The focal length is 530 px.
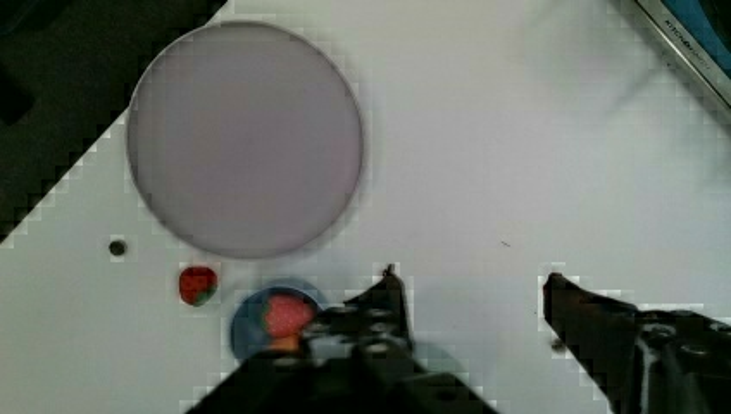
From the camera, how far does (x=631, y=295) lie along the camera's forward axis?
0.537m

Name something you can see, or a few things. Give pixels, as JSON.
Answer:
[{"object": "lilac plate", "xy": [245, 137]}]

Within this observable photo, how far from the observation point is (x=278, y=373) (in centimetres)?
10.0

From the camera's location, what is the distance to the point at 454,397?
0.275ft

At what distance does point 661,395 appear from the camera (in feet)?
0.384

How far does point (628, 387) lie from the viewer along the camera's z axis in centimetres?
12.9
